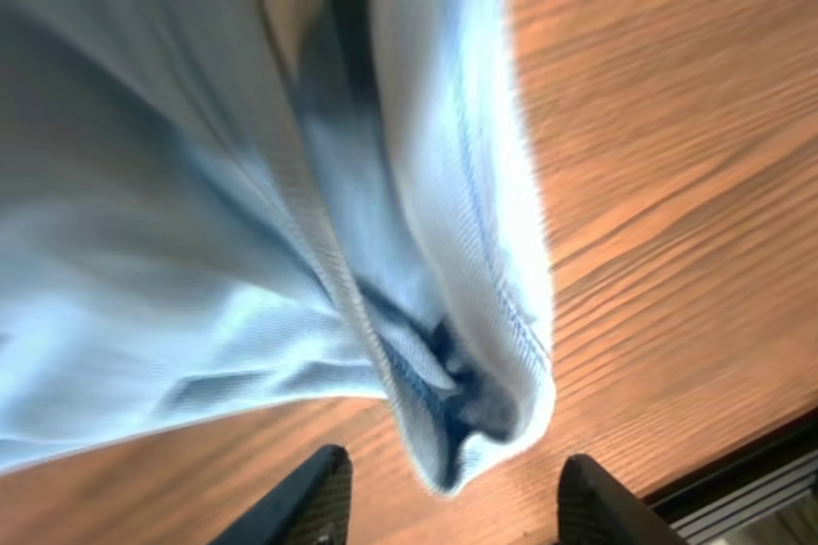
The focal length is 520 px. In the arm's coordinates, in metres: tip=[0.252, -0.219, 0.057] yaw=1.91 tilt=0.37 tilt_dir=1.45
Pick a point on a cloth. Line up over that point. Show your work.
Cloth: pixel (245, 214)
Going straight down, the gripper lands at: (381, 284)
Error right in the picture ≈ -0.030 m
Error up in the picture ≈ 0.026 m
Picture right, in the arm's axes = (cos(yaw), sin(yaw)) = (cos(1.91), sin(1.91)) = (-0.333, 0.943)
Picture up, in the arm's axes = (-sin(yaw), cos(yaw)) = (-0.943, -0.333)
Move = error right × picture right + error up × picture up = -0.030 × (-0.333, 0.943) + 0.026 × (-0.943, -0.333) = (-0.015, -0.037) m
Goal = tip + move = (0.252, -0.219) + (-0.015, -0.037) = (0.237, -0.256) m
Distance to move = √((-0.015)² + (-0.037)²) = 0.040 m
Lined up before moving (within 0.02 m)? 0.040 ≥ 0.02, so no
